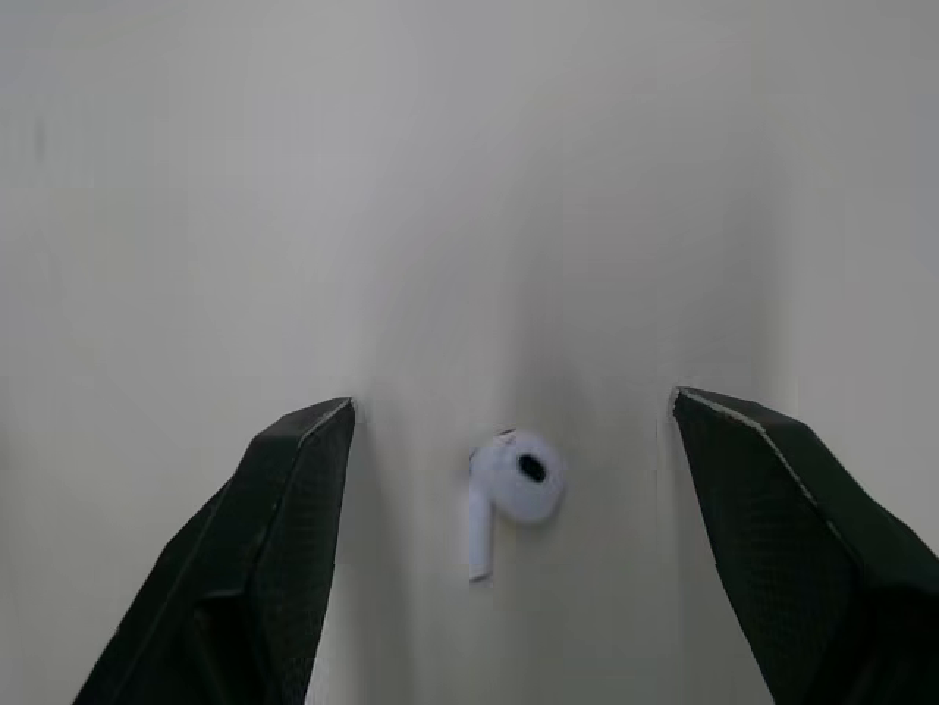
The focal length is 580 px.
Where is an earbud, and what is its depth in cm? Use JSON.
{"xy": [517, 470], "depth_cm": 10.2}
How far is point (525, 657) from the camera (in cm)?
10.5
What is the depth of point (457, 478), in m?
0.105
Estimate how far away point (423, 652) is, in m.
0.107
